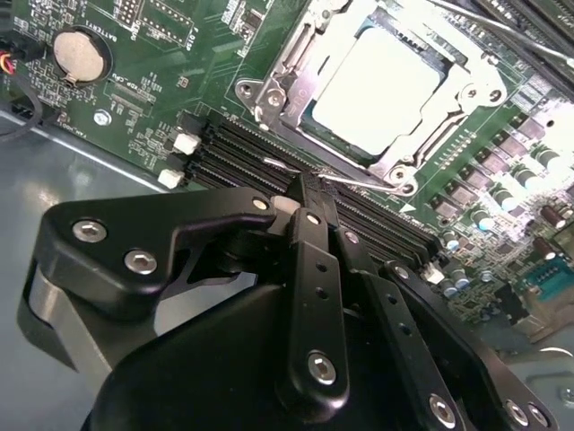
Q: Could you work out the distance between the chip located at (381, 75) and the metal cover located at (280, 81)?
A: 4.2 cm.
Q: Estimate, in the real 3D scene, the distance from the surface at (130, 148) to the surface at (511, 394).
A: 17.6 cm.
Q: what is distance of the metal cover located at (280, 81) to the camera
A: 15.0 cm.
